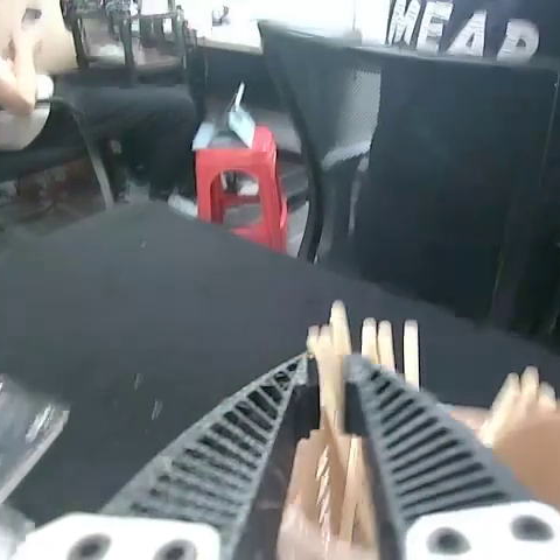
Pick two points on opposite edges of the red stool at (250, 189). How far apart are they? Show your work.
True size ≈ 21.4 cm
Opposite edges: (198, 192), (280, 188)
Size in the image = √((280 - 198)² + (192 - 188)²) = 82 px
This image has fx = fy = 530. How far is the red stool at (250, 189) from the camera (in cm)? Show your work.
Distance from the camera = focal length × true size / size in the image = 530 × 21.4 / 82 = 138.3 cm
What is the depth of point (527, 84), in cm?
56.9
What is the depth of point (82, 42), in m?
1.505
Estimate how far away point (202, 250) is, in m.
0.547
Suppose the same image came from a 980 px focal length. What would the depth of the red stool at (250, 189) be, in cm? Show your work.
Distance from the camera = focal length × true size / size in the image = 980 × 21.4 / 82 = 255.8 cm
